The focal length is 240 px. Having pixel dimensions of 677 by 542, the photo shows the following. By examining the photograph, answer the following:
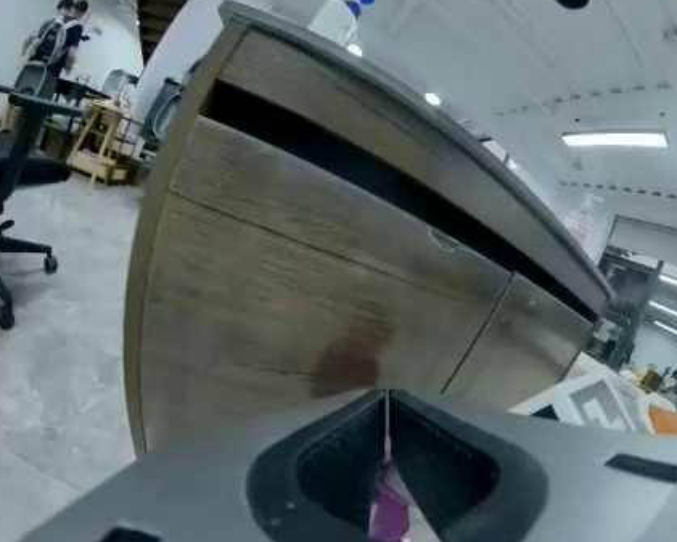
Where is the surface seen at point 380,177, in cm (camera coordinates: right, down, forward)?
(3.5, -8.1, 20.1)

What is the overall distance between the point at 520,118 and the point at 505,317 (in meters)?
3.549

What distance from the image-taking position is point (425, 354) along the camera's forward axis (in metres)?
0.272

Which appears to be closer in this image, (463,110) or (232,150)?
(232,150)

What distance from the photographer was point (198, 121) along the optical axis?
0.156 m

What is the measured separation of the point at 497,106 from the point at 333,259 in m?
3.718

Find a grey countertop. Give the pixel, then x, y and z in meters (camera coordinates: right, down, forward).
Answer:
[391,86], at (0.038, -0.149, 0.164)

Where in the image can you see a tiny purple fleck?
(388, 515)

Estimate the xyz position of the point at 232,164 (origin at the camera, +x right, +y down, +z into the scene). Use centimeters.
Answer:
(-8.1, -7.9, 17.2)

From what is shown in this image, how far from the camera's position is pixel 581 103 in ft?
4.726

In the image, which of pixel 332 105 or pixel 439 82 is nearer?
pixel 332 105

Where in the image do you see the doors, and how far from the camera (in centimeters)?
(309,296), 21.9 centimeters

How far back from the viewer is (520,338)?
1.011ft

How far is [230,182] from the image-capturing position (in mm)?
176

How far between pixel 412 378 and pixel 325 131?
0.287m

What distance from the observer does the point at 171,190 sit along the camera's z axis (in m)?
0.168

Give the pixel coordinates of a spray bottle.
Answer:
(341, 8)

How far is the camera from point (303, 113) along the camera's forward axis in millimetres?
168

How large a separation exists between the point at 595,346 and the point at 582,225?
3.825 m

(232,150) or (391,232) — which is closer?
(232,150)

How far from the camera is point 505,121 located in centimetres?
252.8
